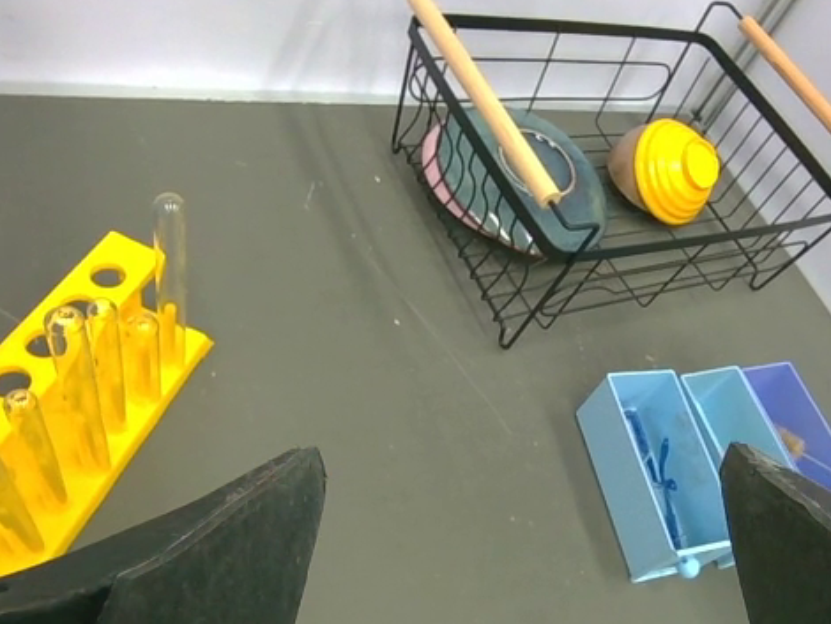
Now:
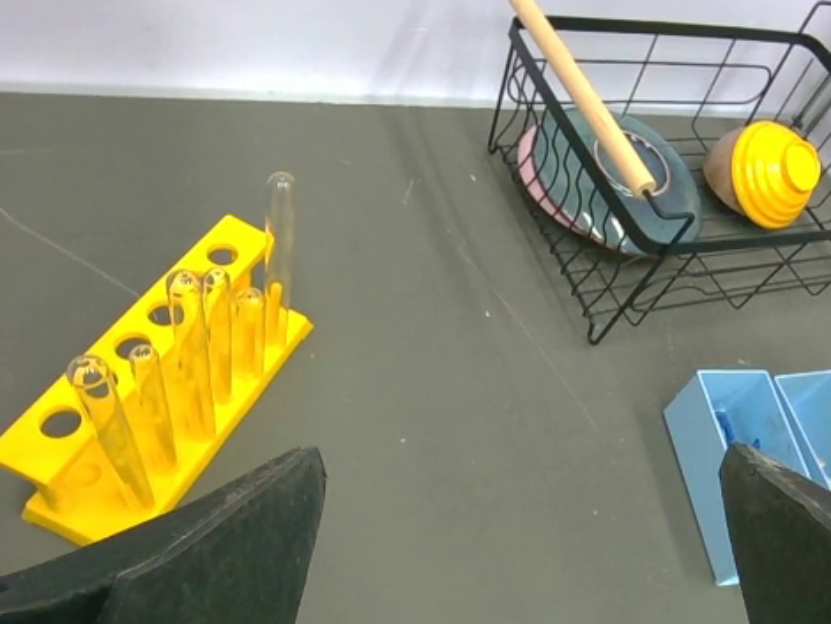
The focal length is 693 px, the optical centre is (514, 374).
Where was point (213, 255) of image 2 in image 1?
[97, 276]
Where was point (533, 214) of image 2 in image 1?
[440, 217]
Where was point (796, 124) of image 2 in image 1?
[696, 118]
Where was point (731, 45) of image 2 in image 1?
[631, 43]
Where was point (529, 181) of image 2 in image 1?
[435, 183]
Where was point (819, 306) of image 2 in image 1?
[721, 300]
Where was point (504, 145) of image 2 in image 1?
[408, 145]
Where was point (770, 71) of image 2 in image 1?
[669, 68]
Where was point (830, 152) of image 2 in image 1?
[728, 147]
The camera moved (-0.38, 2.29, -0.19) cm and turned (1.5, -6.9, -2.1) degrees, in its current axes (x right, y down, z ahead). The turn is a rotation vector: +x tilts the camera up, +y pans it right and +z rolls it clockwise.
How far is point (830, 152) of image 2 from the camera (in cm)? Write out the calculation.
Same point in image 1: (728, 147)
Lens distortion: small
Corrected for the turn = (728, 147) rotated by (-1.5, 6.9, 2.1) degrees = (830, 167)
Shift in y = 167 - 152 = 15 px
Pixels from centre = 167 - 374 = -207 px
Depth = (focal length * move down - pixels from centre * move ahead) / shift = (693 * 2.29 - (-207) * (-0.19)) / 15 = (1586.97 - 39.33) / 15 = 1547.64 / 15 = 103.2 cm
